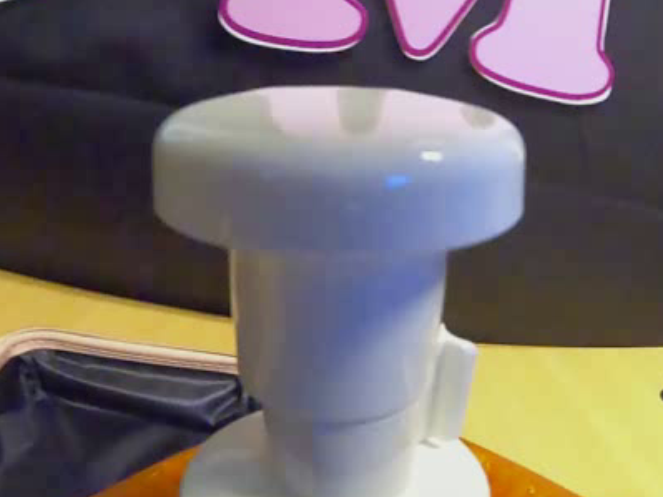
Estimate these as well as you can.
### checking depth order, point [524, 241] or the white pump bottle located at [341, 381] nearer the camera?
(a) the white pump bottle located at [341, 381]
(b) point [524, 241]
(a)

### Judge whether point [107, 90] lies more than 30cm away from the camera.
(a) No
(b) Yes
(b)

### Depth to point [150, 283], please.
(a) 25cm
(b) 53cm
(b)

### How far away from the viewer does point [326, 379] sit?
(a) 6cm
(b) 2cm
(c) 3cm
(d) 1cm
(a)

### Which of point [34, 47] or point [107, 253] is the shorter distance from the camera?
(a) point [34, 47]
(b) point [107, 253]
(a)

